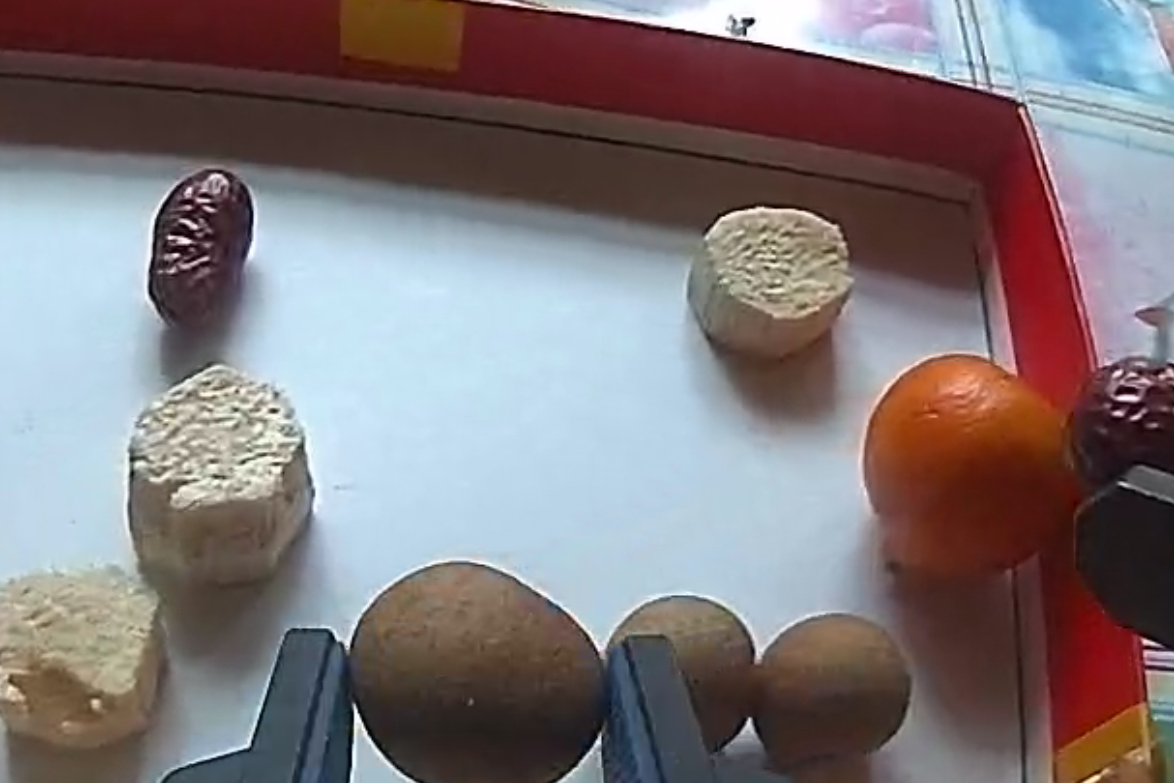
With x increasing rightward, is the step dx from the orange fruit at pixel [964, 449] to the image centre positive? Answer: no
Which side of the orange fruit at pixel [964, 449] is the midpoint between the orange fruit at pixel [964, 449] and the dark red date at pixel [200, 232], left or right? Answer: left
To find the dark red date in a copy of this photo rotated 180 degrees, should you look on the left or right? Answer: right
